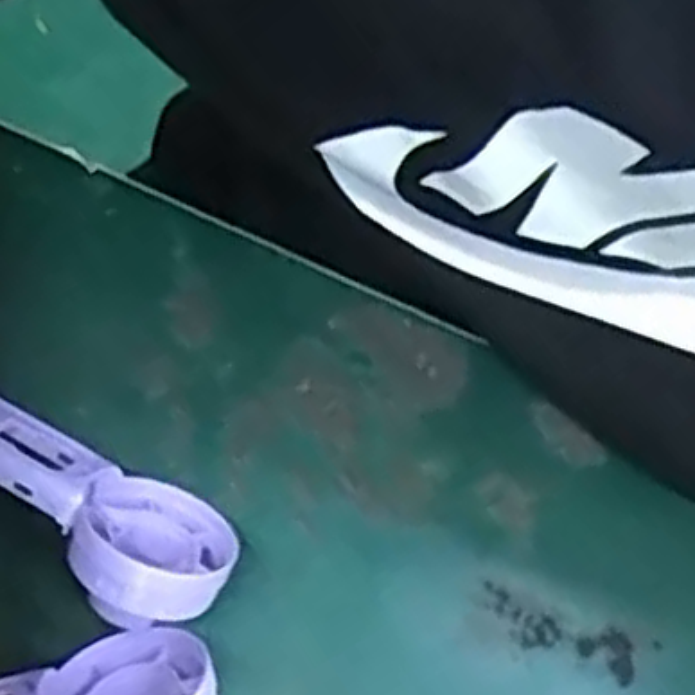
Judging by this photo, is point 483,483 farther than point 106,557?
Yes

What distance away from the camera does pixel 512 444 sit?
0.34m

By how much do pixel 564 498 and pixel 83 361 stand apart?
13.5cm

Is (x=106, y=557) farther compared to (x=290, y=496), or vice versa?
(x=290, y=496)

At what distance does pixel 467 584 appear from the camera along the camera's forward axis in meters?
0.33

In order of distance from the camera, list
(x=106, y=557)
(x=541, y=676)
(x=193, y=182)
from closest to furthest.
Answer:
(x=106, y=557) → (x=541, y=676) → (x=193, y=182)

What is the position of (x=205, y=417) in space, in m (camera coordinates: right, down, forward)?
(-0.039, 0.019, 0.336)

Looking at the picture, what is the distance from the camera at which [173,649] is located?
30.5 centimetres

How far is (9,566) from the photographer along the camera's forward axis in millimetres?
315

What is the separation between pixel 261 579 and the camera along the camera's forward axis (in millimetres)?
327

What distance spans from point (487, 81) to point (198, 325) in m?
0.12

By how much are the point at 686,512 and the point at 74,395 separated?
0.17 m

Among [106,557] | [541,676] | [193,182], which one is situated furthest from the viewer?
[193,182]

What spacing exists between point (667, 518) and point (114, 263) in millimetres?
167

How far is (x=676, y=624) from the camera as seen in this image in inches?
13.24

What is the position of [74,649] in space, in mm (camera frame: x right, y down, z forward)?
(-68, 75, 309)

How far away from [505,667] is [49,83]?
0.848 feet

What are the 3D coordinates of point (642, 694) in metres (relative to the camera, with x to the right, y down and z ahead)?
(0.075, 0.089, 0.329)

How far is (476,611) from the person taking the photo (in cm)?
33.1

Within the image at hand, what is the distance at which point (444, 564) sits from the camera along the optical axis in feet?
1.09

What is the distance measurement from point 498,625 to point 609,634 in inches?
1.14

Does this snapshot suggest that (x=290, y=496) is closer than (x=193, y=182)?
Yes

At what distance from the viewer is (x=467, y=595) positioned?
0.33m
